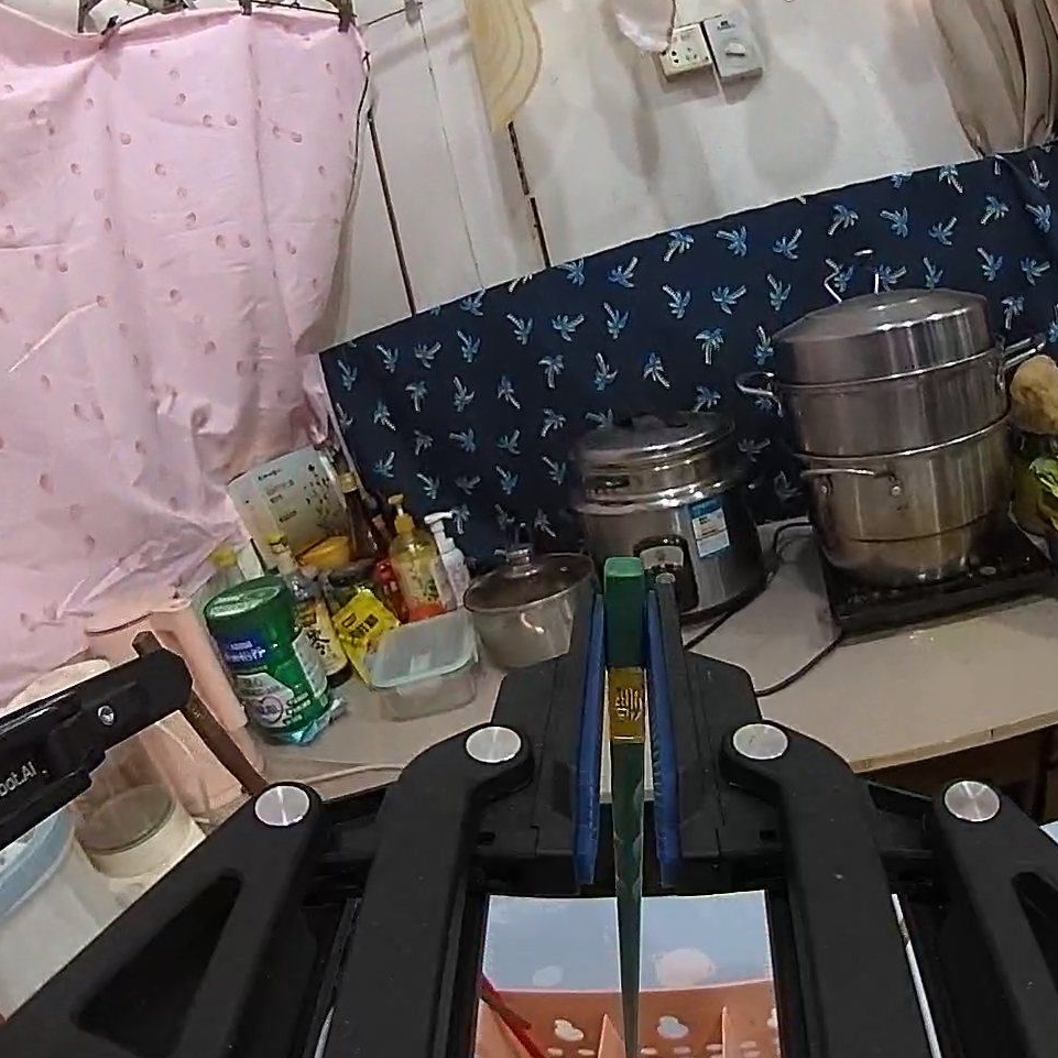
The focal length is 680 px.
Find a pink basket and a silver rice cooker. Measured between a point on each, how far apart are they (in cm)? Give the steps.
Pink basket: at (693, 1026), depth ≈ 26.3 cm
Silver rice cooker: at (663, 484), depth ≈ 86.9 cm
Offset in the image plane ≈ 25.7 cm
Depth offset = 86.9 − 26.3 = 60.6 cm
Straight-line distance = √(offset in the image plane² + depth offset²) = √(25.7² + 60.6²) = 65.8 cm
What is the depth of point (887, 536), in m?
0.742
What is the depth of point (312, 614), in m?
0.922
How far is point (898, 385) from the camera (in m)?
0.685
